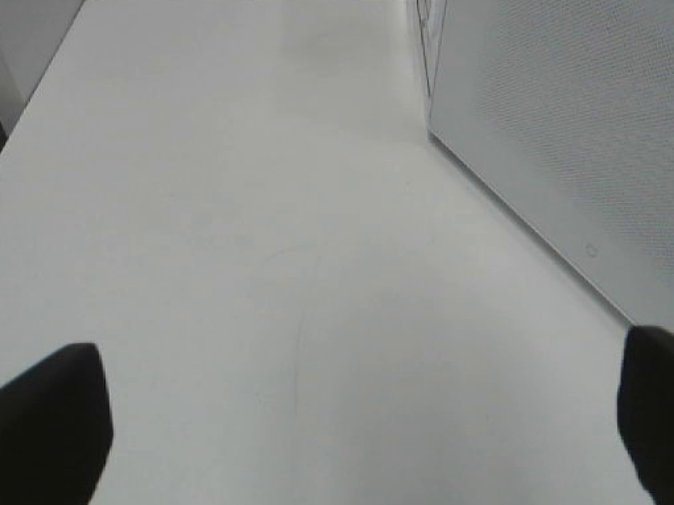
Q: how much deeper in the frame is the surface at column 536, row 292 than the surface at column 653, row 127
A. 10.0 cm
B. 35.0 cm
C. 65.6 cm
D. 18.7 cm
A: A
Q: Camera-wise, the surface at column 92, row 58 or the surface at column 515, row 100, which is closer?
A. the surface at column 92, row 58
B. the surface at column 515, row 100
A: B
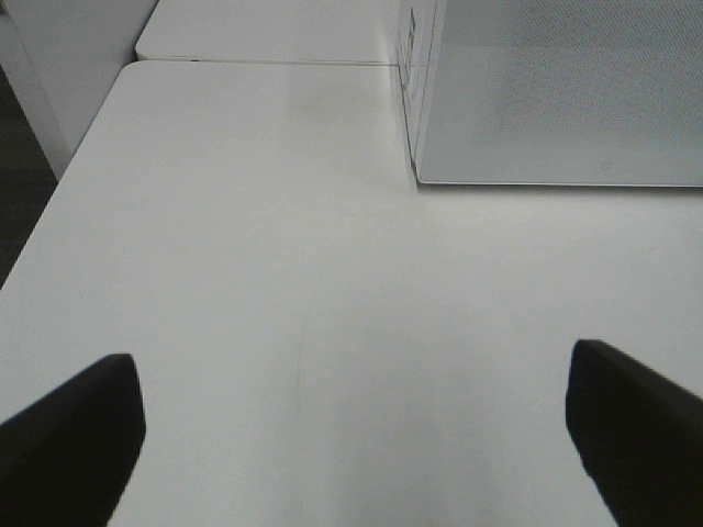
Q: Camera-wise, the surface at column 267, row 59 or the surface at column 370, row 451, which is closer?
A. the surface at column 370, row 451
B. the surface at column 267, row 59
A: A
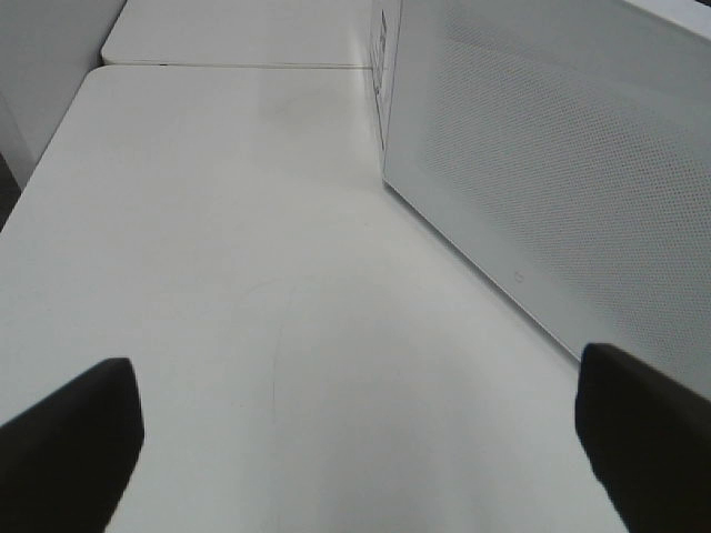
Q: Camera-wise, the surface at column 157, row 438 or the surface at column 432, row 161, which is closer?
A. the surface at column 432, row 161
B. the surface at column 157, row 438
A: B
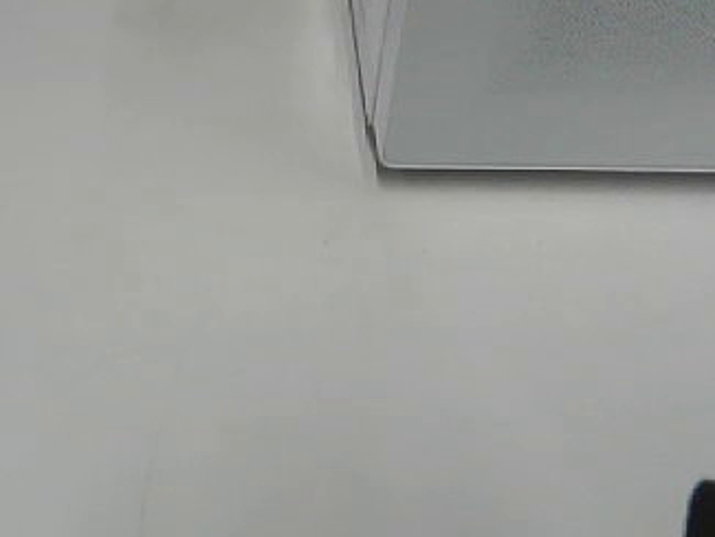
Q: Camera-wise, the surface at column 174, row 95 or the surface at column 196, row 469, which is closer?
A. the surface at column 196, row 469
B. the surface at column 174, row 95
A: A
